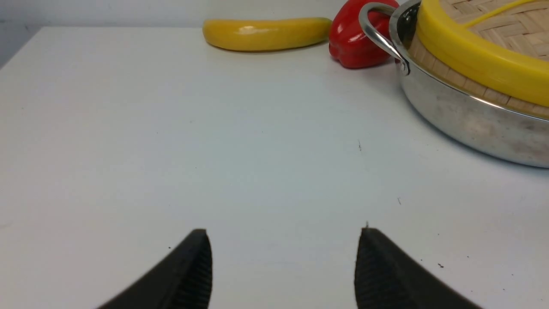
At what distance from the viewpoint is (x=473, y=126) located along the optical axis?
33.3 centimetres

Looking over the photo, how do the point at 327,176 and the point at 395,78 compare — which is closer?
the point at 327,176

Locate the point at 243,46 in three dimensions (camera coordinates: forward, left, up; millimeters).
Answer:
(480, 41, 140)

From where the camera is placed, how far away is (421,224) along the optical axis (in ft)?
1.00

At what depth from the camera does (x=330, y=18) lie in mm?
546

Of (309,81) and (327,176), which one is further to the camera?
(309,81)

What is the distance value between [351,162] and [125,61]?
0.30m

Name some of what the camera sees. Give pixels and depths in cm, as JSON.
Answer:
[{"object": "pot", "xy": [467, 120], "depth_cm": 33.3}]

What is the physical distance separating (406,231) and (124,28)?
1.491 feet

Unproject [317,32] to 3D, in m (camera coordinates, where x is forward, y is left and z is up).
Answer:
(0.500, -0.053, 0.164)

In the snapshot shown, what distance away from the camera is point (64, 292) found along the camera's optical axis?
0.25 metres

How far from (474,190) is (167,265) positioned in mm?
312

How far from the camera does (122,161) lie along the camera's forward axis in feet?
1.12

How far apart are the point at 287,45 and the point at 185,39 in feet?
0.45

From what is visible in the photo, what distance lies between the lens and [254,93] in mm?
429

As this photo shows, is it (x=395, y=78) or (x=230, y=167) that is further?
(x=395, y=78)

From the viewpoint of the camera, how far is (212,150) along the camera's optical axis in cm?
35.7

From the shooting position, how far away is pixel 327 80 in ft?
1.49
